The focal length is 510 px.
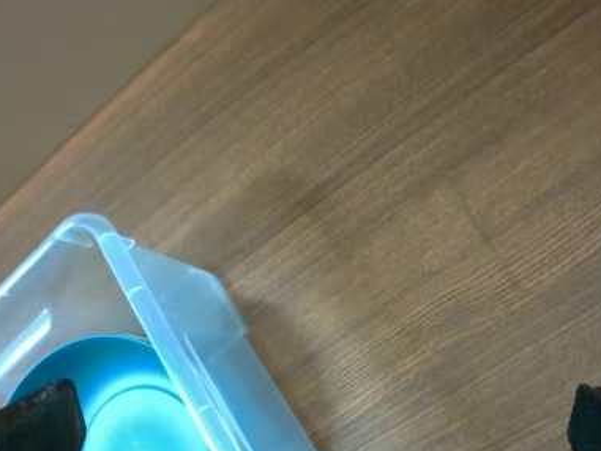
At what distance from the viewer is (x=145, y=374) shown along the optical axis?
1.285 ft

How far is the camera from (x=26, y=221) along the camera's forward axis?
1.805 ft

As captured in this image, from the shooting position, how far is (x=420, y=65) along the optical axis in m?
0.398

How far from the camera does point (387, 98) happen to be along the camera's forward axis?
0.404m

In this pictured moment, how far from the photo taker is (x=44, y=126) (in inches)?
20.52

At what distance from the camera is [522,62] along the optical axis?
36.4cm

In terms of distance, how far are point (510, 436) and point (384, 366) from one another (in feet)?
0.308

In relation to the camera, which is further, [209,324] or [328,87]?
[328,87]

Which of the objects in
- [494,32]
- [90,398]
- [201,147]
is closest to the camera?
[494,32]

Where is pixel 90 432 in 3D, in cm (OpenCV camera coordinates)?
(-16.0, 15.9, 40.6)

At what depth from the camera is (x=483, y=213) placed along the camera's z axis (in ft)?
1.168

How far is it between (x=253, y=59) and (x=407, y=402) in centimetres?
32.0

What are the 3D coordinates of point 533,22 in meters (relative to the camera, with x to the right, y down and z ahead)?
(0.175, -0.152, 0.366)

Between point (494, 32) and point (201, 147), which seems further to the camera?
point (201, 147)

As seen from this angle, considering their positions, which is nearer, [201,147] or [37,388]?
[37,388]

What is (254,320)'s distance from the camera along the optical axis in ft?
1.368

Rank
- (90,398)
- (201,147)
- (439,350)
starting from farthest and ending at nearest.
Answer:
1. (201,147)
2. (90,398)
3. (439,350)

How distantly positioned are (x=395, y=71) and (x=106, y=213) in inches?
11.87

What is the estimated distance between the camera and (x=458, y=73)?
38.4 cm

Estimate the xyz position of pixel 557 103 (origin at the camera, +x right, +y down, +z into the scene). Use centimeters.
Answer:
(18.3, -8.7, 34.8)

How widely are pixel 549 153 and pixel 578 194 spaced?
3.5 centimetres

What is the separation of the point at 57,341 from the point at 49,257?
0.271 feet

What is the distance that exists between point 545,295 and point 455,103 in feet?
0.510
